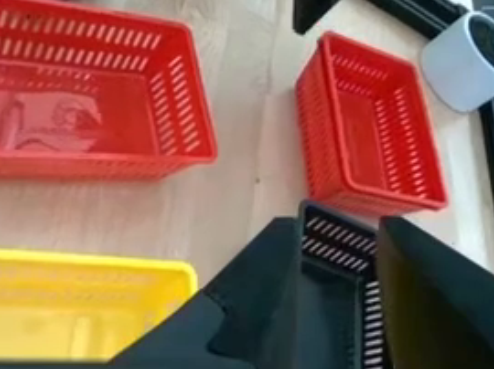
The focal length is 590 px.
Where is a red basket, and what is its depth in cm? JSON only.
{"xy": [86, 99], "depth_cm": 41.8}
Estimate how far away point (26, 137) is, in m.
0.379
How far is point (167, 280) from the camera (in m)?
0.339
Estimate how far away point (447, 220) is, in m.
0.584
